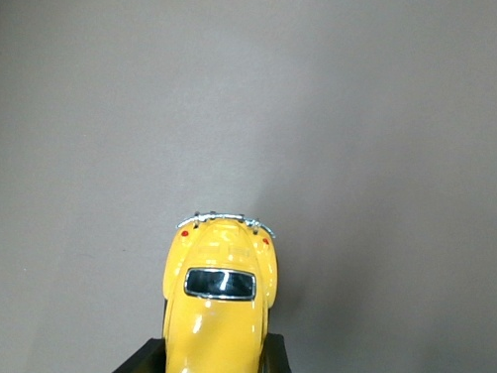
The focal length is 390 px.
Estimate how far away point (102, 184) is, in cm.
34.3
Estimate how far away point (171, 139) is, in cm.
34.1
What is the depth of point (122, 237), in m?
0.342
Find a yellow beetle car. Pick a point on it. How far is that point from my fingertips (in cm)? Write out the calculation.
Where the fingertips would meet: pixel (212, 355), depth ~ 16.4 cm
Yellow beetle car: pixel (221, 266), depth ~ 14.7 cm
Forward = object depth - fingertip depth = 14.7 - 16.4 = -1.7 cm
Right of the fingertips ~ 0.4 cm
Down from the fingertips ~ -4.1 cm
Distance = sqrt(forward**2 + right**2 + down**2) = sqrt((-1.7)**2 + 0.4**2 + (-4.1)**2) = 4.5 cm
